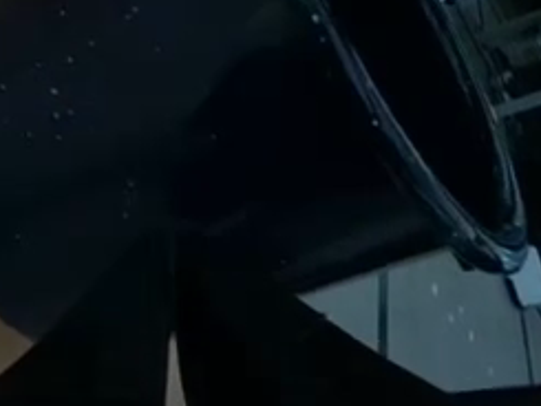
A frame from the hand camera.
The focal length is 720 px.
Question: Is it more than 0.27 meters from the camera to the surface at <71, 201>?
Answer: no

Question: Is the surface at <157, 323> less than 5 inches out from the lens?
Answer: yes

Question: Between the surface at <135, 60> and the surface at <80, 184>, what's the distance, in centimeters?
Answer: 2.6

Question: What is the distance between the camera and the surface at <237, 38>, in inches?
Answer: 4.3

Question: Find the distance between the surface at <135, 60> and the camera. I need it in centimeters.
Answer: 11.6

